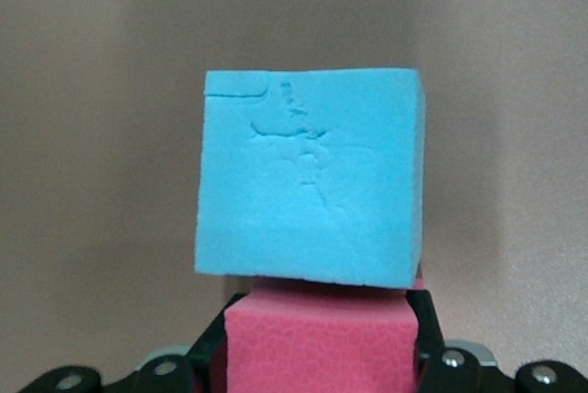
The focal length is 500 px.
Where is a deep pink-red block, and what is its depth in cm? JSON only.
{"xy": [321, 356], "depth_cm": 12.6}
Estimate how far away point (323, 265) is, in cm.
13.5
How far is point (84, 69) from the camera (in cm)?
21.8
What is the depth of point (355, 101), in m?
0.14
